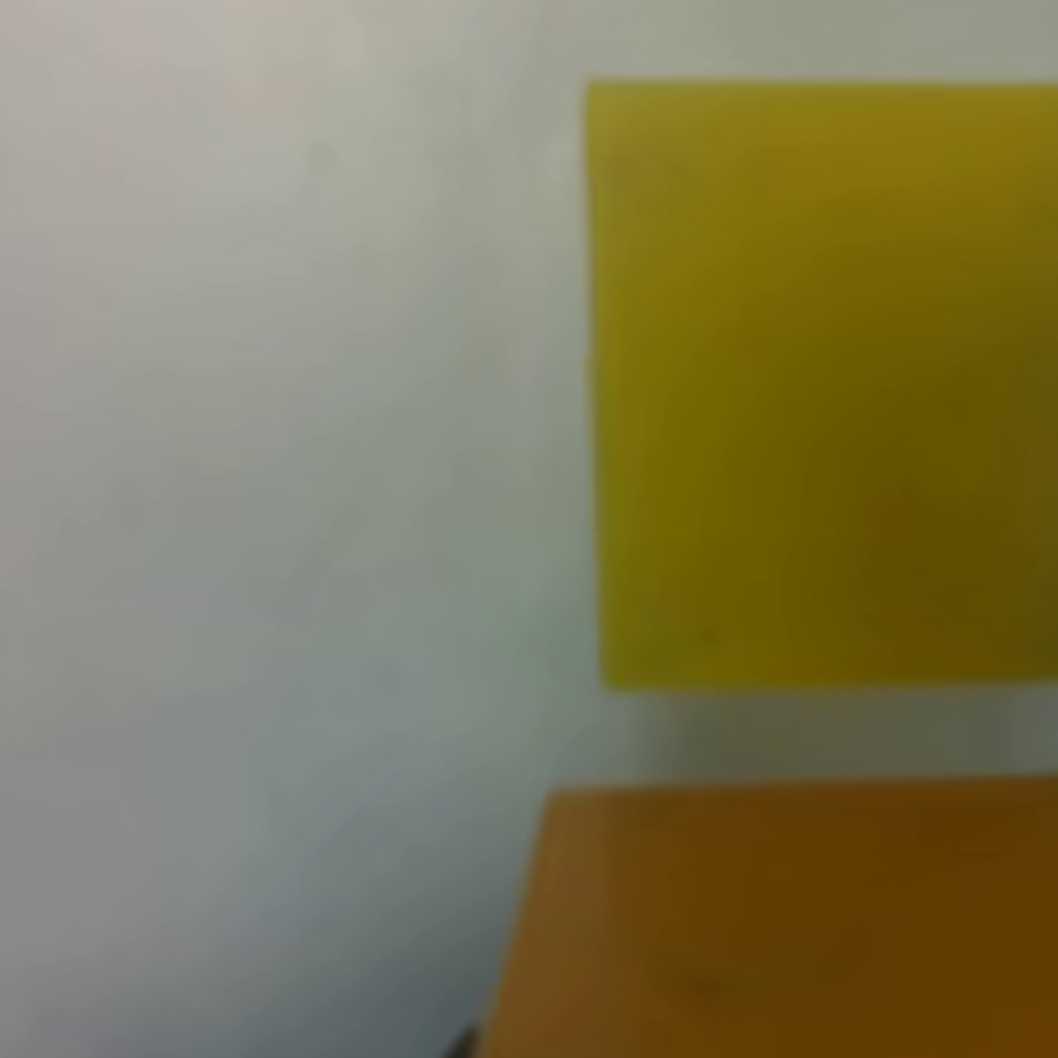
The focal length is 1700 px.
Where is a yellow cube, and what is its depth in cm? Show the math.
Position in the image: (894, 308)
Opposite edges: (896, 87), (896, 682)
Size in pixels = 682 - 87 = 595 px
Actual size ≈ 4.2 cm
Depth = focal length * actual size / size in pixels = 1700 * 4.2 / 595 = 12.0 cm
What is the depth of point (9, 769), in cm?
15.8
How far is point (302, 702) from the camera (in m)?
0.158
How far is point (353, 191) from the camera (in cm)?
14.5
